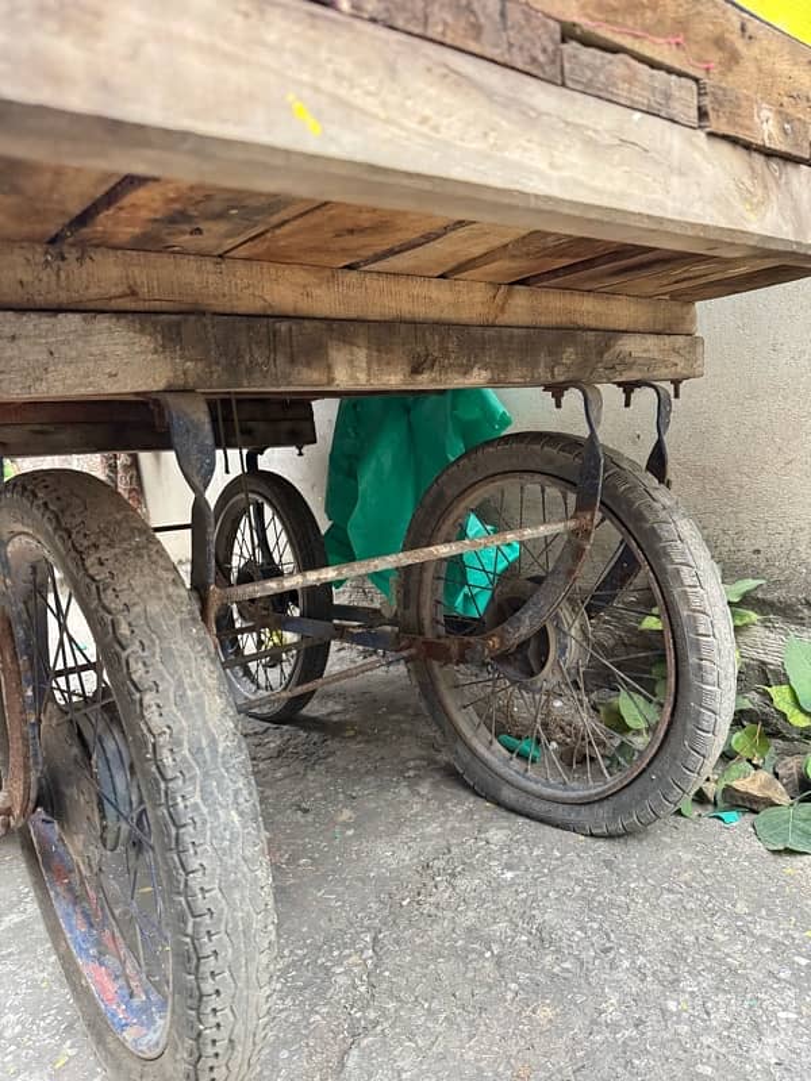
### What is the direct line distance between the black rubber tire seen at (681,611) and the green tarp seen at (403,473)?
72cm.

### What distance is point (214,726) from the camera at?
91cm.

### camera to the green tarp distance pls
189cm.

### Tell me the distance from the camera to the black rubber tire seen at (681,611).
131cm.

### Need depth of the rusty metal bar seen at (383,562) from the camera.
120cm.

